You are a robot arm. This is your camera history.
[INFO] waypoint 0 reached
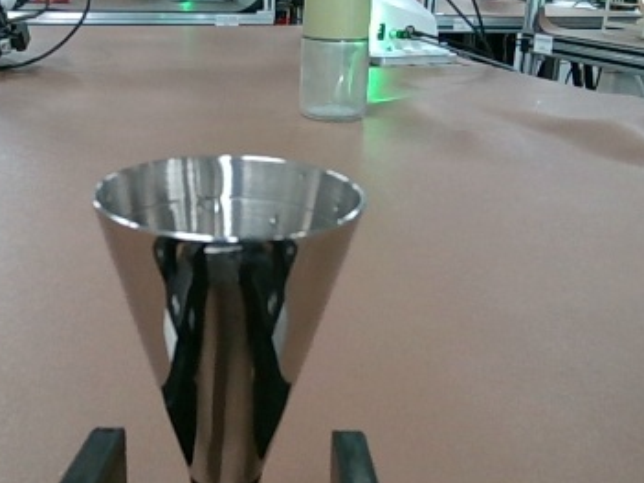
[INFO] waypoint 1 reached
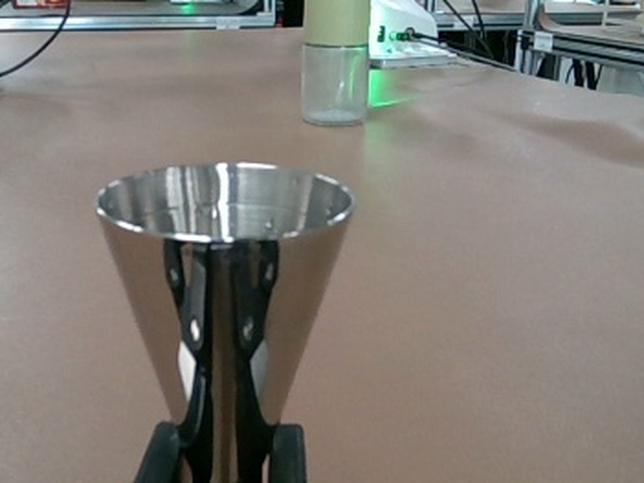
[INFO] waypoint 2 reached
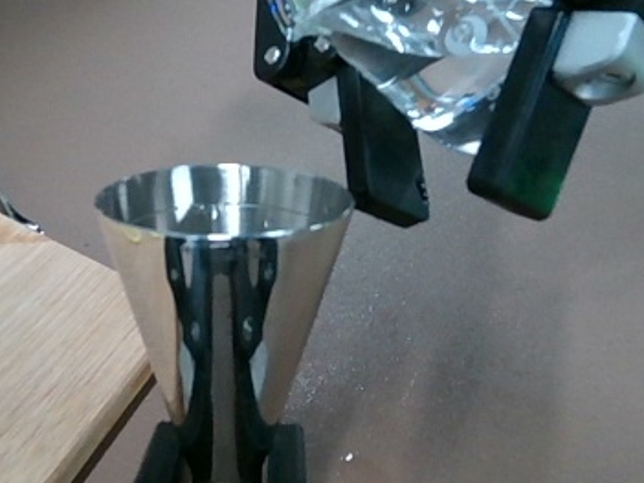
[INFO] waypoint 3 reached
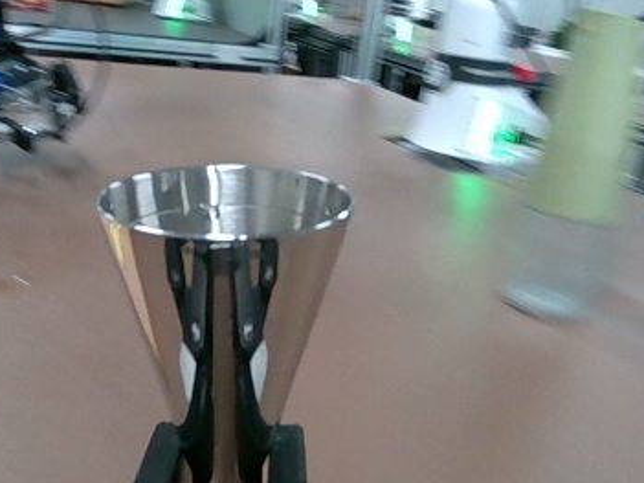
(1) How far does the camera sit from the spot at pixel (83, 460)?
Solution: 13.3in.
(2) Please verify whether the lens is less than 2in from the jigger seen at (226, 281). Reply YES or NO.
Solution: NO.
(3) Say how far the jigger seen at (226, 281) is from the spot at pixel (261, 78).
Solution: 59.7in.
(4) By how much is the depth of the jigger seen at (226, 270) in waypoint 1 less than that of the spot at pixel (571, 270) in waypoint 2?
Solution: 9.6in.
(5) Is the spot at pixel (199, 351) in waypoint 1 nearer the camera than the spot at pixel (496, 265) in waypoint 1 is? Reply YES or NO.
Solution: YES.
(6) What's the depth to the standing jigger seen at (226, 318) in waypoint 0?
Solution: 4.3in.
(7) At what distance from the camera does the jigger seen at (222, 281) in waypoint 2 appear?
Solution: 4.2in.
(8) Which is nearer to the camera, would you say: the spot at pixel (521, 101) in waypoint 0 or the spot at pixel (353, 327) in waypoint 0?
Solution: The spot at pixel (353, 327) in waypoint 0.
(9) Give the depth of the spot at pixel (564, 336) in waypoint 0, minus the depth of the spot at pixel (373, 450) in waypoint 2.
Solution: 3.2in.
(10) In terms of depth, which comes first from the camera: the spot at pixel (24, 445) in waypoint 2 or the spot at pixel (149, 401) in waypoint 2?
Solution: The spot at pixel (24, 445) in waypoint 2.
